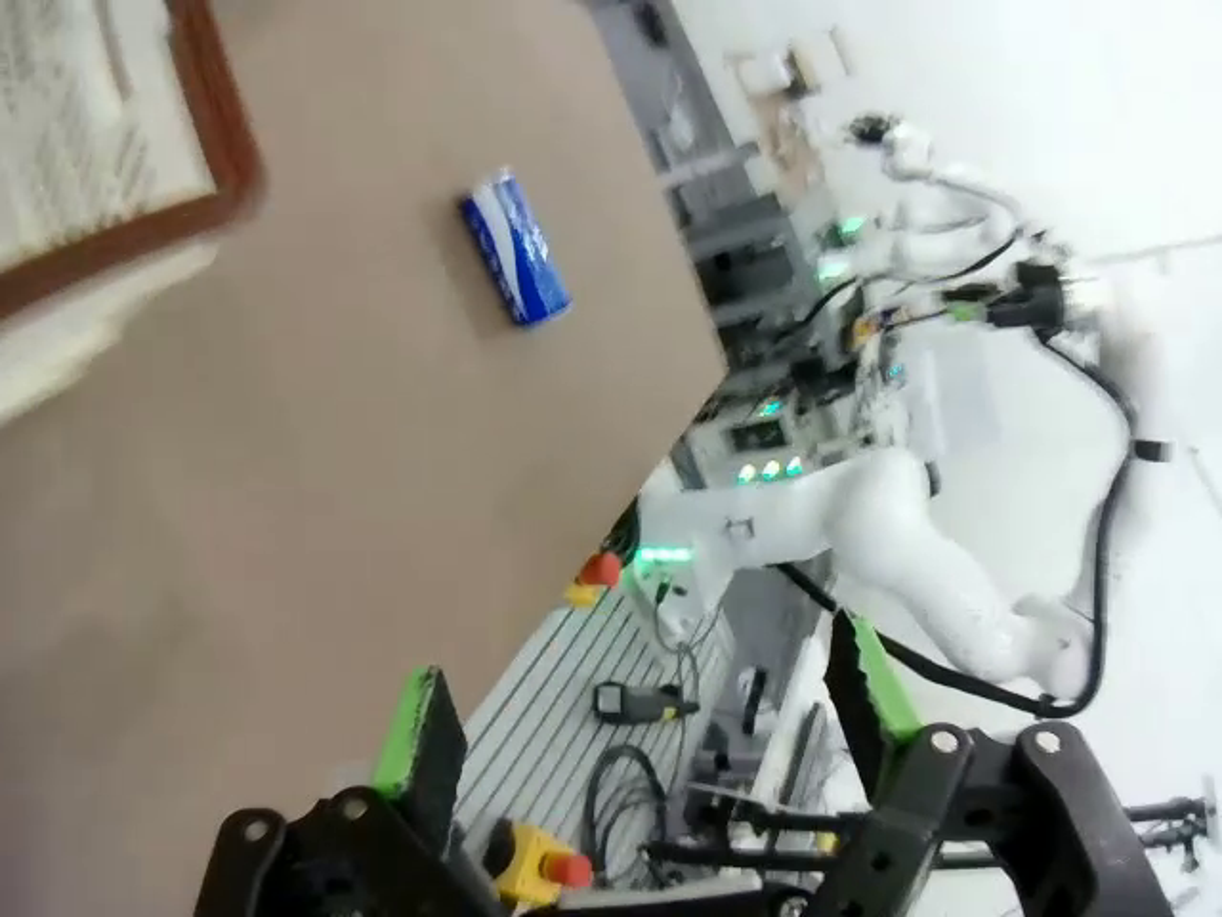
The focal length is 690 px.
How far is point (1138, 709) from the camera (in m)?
1.969
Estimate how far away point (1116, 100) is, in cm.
257.1
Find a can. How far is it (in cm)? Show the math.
Location: (512, 247)
Endpoints: (486, 264), (543, 237)
Apparent size = √((543 - 486)² + (264 - 237)²) = 63 px
Physical size ≈ 5.4 cm
Depth = focal length × physical size / apparent size = 690 × 5.4 / 63 = 59.1 cm
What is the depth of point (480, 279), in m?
0.575
